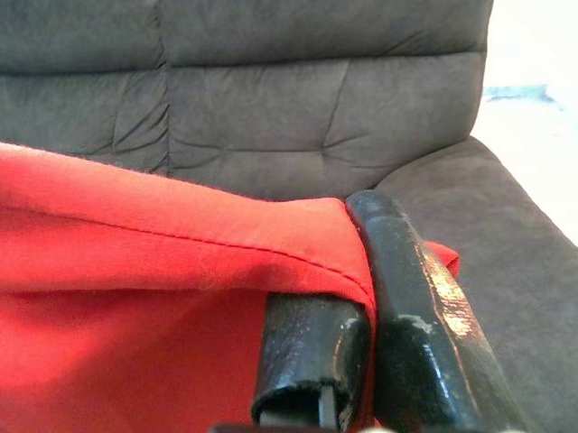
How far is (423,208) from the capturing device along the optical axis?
63.2 cm

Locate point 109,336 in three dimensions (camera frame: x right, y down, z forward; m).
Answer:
(-0.039, 0.028, 0.080)

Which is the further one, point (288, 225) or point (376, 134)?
point (376, 134)

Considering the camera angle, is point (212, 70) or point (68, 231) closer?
point (68, 231)

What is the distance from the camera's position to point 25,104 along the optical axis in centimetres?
90.9

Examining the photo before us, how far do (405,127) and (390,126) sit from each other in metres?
0.030

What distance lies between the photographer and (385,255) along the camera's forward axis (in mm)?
63

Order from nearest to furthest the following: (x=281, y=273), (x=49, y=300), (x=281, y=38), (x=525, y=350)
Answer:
1. (x=281, y=273)
2. (x=49, y=300)
3. (x=525, y=350)
4. (x=281, y=38)

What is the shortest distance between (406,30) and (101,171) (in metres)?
0.793

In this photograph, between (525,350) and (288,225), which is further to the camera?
(525,350)

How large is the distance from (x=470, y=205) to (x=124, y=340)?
61.2 cm

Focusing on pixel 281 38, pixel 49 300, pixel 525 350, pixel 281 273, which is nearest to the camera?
pixel 281 273

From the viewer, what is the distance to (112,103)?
887 mm

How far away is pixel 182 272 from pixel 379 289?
1.27 inches

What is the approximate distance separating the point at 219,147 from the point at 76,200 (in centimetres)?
81.3

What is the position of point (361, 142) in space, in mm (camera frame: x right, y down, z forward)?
(157, -146, 786)

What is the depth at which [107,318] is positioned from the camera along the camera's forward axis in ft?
0.258

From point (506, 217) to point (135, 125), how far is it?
31.72 inches

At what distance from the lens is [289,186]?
83.0 cm

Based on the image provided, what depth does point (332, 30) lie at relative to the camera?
73.7 centimetres

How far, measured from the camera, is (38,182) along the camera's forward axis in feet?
0.208

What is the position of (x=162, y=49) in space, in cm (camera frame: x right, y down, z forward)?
(-28.8, -36.9, 84.1)

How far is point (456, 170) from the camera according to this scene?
27.70 inches
